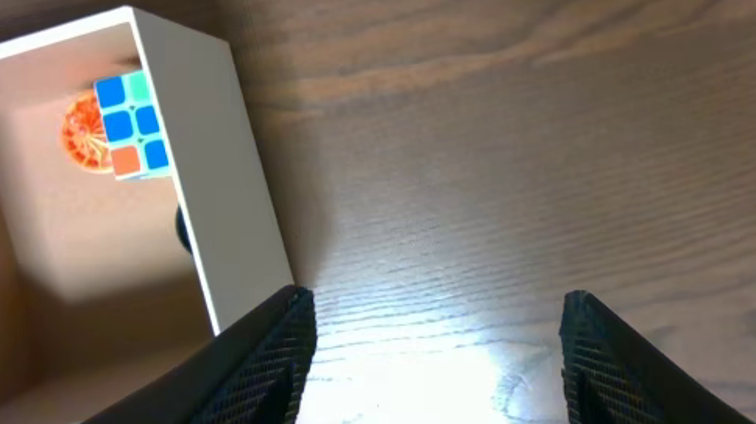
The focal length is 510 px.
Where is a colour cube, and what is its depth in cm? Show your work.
Location: (136, 142)
Opposite edges: (120, 76), (144, 177)
Size in pixels = √((144 - 120)² + (177 - 76)²) = 104 px
Actual size ≈ 5.6 cm
Depth = focal length · actual size / size in pixels = 510 · 5.6 / 104 = 27.5 cm
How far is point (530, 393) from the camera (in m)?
0.32
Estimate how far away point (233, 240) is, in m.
0.26
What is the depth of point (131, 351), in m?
0.33
